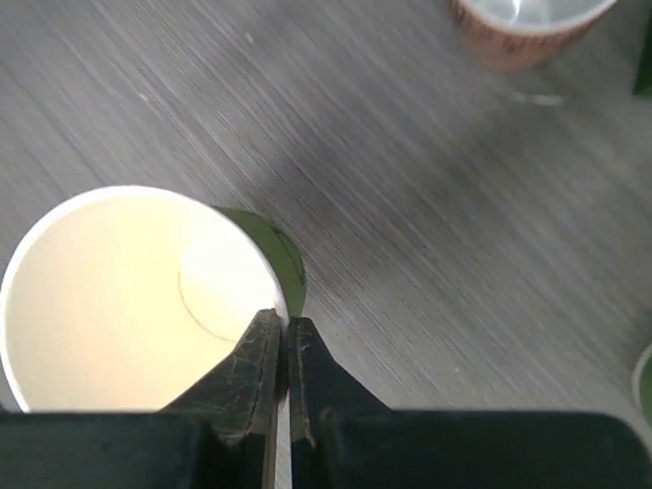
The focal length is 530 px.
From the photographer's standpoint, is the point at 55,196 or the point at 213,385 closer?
the point at 213,385

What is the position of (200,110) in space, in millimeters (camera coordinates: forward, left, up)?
(307, 74, 78)

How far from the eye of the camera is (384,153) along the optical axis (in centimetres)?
28.9

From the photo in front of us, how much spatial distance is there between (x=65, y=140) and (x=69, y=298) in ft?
0.635

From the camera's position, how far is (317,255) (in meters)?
0.297

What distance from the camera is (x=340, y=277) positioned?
0.967 feet

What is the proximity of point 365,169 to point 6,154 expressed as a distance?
236 mm

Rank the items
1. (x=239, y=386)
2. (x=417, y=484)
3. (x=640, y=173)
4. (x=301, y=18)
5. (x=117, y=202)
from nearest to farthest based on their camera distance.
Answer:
(x=417, y=484), (x=239, y=386), (x=117, y=202), (x=640, y=173), (x=301, y=18)

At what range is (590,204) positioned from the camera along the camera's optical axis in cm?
27.1

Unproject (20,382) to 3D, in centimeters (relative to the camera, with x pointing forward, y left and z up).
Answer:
(15.0, 9.2, -4.2)

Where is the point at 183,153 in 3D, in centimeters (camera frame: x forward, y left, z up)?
(31.0, 8.5, 5.4)

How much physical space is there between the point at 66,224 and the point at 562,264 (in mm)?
233

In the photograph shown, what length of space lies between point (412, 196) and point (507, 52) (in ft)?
0.292

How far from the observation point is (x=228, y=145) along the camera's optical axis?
305 millimetres

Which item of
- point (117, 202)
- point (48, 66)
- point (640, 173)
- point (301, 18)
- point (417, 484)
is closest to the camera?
point (417, 484)

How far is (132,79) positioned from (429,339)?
0.762ft

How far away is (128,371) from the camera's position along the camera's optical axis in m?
0.185

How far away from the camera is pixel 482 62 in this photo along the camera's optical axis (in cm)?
27.5

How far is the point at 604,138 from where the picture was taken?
0.270 metres

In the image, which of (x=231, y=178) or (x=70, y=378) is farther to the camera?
(x=231, y=178)

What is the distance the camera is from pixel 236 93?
0.303 meters

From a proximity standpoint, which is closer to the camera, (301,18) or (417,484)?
(417,484)

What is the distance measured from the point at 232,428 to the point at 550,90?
0.854 ft
